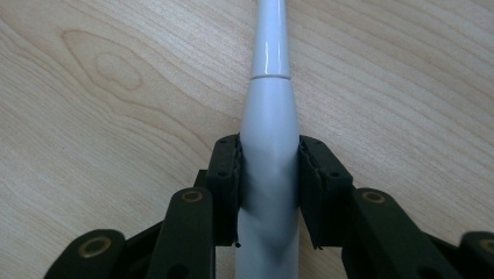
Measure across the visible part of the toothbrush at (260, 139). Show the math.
Physical size ≈ 2.0 cm
Endpoints: (240, 139), (298, 139)
Apparent size = 298 − 240 = 58 px
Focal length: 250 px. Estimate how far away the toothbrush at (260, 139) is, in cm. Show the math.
Distance = focal length × physical size ÷ apparent size = 250 × 2.0 ÷ 58 = 8.6 cm
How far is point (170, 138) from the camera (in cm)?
11.6
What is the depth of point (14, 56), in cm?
12.1
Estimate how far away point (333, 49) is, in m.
0.111
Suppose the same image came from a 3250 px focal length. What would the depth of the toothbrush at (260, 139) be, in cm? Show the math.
Distance = focal length × physical size ÷ apparent size = 3250 × 2.0 ÷ 58 = 112.1 cm
